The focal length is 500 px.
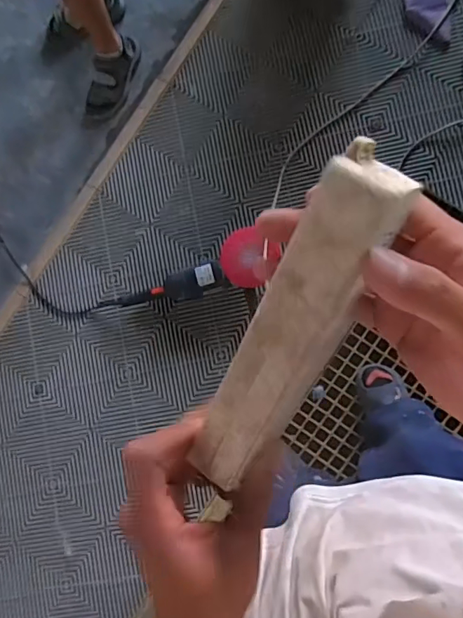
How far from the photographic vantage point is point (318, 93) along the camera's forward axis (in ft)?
4.60

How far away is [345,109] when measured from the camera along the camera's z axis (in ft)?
4.52

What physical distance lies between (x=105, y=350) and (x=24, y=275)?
0.33 meters

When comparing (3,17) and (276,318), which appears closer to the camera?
(276,318)

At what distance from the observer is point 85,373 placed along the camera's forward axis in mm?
1439

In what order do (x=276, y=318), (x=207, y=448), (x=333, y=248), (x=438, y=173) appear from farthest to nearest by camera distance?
(x=438, y=173) → (x=207, y=448) → (x=276, y=318) → (x=333, y=248)

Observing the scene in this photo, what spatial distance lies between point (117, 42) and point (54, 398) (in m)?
1.01

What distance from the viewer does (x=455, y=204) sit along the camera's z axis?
135.2 centimetres

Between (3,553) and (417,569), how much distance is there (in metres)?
1.41

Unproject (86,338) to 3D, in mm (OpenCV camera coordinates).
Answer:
(-419, 86, 1433)

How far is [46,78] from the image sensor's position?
1.49 m

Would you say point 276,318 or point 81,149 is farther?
point 81,149

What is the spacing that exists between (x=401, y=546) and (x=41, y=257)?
1318mm

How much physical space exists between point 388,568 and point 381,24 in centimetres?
145.1

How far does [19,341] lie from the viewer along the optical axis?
4.723ft

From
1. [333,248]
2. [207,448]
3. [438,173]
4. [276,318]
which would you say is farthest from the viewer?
[438,173]

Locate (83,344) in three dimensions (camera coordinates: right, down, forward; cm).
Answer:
(-42.9, 10.2, 143.4)

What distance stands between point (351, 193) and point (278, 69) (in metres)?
1.39

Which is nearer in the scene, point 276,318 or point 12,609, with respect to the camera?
point 276,318

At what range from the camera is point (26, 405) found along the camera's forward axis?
4.704ft

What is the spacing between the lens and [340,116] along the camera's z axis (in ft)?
4.53

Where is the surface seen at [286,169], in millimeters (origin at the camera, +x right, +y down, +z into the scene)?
(158, -398, 1419)

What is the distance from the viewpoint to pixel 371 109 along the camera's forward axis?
1.36 meters
